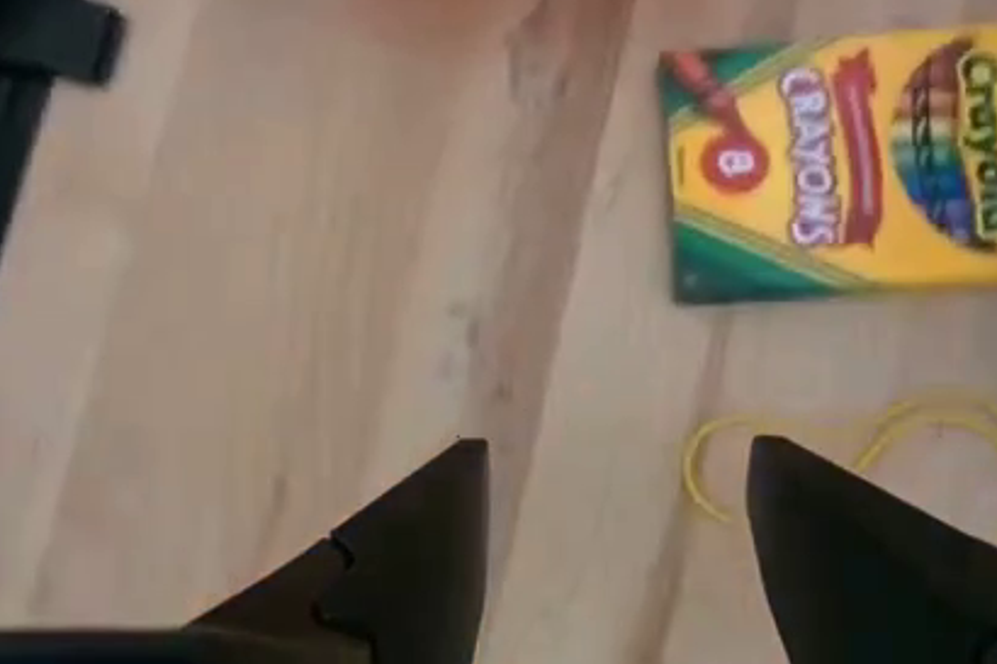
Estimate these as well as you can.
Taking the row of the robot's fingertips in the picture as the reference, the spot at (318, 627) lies below it.
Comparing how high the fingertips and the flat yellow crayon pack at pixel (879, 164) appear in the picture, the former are lower.
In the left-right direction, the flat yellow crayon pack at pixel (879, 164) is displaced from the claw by 7.9 centimetres to the right.
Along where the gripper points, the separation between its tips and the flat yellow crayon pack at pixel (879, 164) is 11.5 centimetres.
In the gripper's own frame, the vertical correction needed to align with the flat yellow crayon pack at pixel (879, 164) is 2.5 centimetres up.
